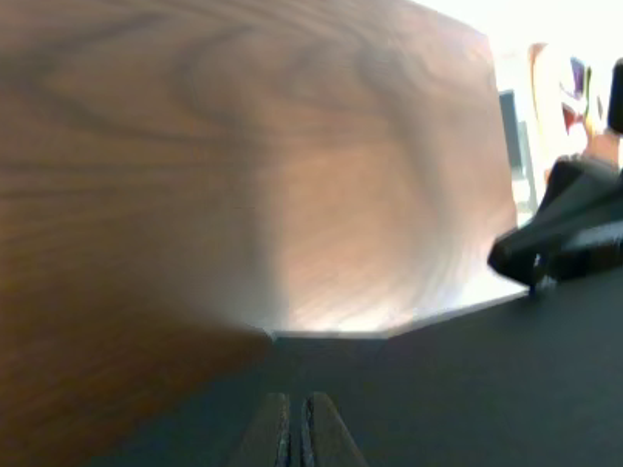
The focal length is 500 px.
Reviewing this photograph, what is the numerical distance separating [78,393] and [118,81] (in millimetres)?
160

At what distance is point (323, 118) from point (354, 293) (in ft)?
0.50

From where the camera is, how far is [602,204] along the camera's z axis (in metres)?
0.24

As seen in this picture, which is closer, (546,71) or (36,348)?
(36,348)

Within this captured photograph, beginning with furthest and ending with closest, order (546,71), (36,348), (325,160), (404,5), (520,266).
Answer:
(546,71) > (404,5) > (325,160) > (520,266) > (36,348)

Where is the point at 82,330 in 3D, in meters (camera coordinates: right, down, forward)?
(-0.109, 0.046, 0.233)

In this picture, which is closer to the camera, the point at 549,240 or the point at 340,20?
the point at 549,240

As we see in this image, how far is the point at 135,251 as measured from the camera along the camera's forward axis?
0.26m

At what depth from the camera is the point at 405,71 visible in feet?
1.94

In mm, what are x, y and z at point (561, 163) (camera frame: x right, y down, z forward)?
(138, -39, 281)

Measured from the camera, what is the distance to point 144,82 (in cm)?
27.9

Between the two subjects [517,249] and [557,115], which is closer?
[517,249]

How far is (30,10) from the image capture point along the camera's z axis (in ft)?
0.75

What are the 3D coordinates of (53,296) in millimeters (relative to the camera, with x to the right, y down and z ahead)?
(-118, 28, 223)

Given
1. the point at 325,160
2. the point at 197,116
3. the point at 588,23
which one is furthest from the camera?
the point at 588,23

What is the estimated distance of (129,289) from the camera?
10.08 inches

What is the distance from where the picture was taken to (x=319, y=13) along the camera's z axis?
0.45m

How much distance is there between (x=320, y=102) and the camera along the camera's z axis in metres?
0.43

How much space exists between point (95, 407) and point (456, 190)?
56.8 cm

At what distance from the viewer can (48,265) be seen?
0.730ft

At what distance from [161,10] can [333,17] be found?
0.21 meters

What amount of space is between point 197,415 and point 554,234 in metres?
0.19

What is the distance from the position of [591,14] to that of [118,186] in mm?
1025
